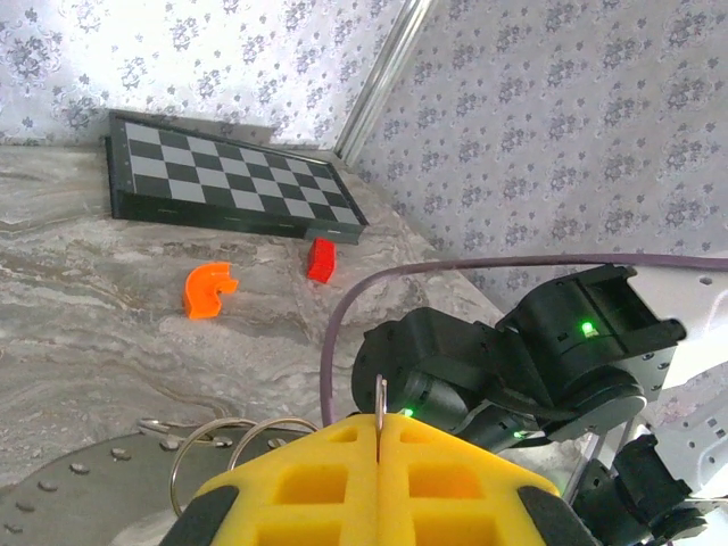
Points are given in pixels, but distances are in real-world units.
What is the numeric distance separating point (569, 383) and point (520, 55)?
27.87 inches

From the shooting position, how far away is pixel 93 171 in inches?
22.16

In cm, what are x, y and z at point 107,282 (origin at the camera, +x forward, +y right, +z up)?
(45.3, -26.8, -0.9)

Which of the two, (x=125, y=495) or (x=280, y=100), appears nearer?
(x=125, y=495)

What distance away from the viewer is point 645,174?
69.8 centimetres

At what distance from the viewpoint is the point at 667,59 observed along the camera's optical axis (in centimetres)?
65.4

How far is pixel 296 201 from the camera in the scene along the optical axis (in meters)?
0.661

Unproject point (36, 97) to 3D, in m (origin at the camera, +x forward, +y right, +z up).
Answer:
(0.536, -0.404, 0.215)

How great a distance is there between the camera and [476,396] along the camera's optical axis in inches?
10.43

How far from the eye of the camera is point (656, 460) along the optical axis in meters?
0.447

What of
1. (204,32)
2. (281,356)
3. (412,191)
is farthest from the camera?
(412,191)

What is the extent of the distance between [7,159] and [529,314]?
58.7cm

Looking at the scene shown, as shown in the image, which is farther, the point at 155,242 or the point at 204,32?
the point at 204,32

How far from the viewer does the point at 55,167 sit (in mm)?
535

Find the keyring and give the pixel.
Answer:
(245, 432)

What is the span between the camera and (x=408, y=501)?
6.1cm

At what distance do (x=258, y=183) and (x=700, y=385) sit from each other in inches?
29.67

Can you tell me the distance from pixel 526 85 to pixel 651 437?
23.39 inches

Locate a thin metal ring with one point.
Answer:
(379,400)
